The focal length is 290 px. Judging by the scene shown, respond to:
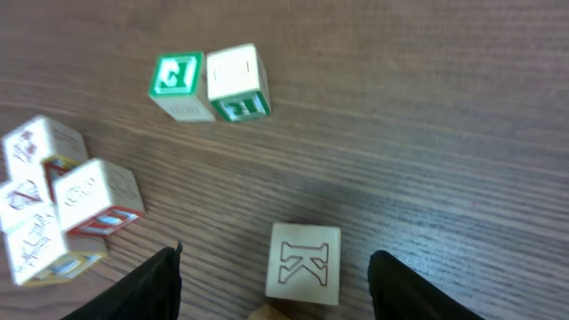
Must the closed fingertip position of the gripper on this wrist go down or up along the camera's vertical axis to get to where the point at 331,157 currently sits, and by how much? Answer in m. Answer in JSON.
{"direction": "up", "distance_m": 0.035}

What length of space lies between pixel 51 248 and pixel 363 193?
0.164 m

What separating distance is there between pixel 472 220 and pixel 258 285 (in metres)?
0.112

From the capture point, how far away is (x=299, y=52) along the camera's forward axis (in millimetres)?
195

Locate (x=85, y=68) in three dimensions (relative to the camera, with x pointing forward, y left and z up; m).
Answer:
(0.229, 0.157, 0.072)

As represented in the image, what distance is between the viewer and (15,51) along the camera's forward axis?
0.253 m

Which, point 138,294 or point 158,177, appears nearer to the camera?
point 138,294

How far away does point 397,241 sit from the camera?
0.144m

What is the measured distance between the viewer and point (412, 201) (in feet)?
0.490

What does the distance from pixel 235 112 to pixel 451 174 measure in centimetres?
12.5

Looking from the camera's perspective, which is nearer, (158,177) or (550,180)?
(550,180)

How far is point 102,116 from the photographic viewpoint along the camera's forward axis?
20.8 centimetres

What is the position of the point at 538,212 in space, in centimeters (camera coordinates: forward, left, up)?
(13.7, -12.3, -2.6)

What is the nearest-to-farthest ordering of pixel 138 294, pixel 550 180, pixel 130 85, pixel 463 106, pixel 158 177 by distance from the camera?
pixel 138 294 < pixel 550 180 < pixel 463 106 < pixel 158 177 < pixel 130 85

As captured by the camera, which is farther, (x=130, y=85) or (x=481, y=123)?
(x=130, y=85)

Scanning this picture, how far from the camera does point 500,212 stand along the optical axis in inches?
5.51

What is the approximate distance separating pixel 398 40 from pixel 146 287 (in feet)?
0.623

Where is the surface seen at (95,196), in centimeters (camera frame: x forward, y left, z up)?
(15.1, 9.8, -2.0)

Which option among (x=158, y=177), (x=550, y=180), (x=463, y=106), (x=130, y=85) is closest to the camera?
(x=550, y=180)

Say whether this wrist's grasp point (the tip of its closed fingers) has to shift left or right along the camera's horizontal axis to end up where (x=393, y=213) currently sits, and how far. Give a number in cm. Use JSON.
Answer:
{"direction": "right", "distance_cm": 5.8}

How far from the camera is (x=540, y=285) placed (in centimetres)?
12.7

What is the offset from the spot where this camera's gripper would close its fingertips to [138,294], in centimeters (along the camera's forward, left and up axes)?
(-2.7, 3.4, 0.3)

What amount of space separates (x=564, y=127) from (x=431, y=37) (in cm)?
8.6

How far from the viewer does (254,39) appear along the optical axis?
20.6 cm

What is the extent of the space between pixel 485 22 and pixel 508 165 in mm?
93

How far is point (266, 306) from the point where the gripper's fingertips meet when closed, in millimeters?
63

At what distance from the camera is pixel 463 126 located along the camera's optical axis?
15.7 centimetres
